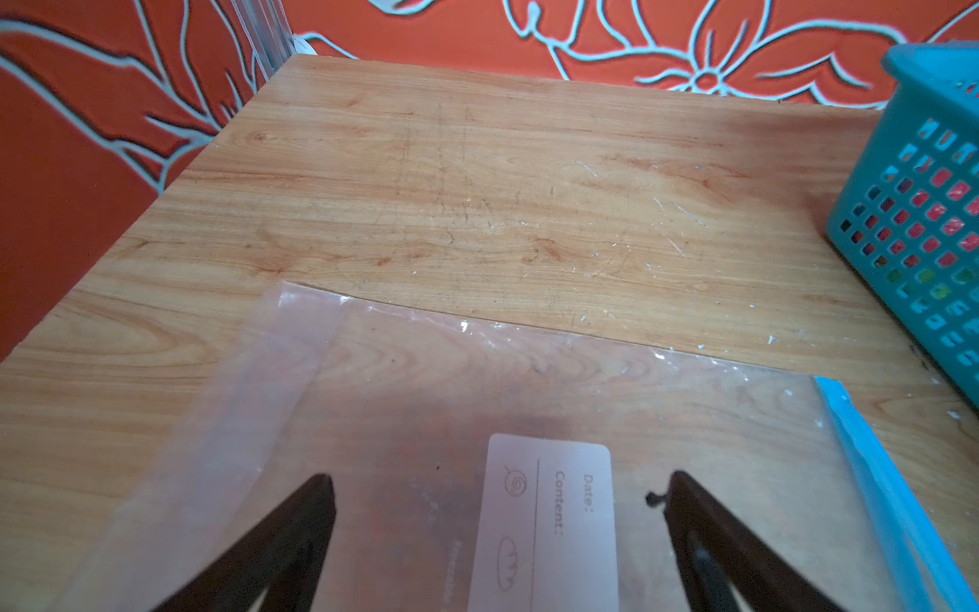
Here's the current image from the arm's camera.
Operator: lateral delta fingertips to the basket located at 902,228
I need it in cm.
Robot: right by 24.9
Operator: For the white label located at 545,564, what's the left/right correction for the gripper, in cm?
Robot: right by 2.2
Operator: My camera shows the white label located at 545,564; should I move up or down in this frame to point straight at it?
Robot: down
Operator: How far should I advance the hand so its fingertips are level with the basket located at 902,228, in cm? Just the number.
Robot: 13.8
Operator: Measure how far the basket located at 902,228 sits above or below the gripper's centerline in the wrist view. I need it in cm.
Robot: up by 2.8
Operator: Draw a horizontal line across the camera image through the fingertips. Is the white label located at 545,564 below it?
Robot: yes
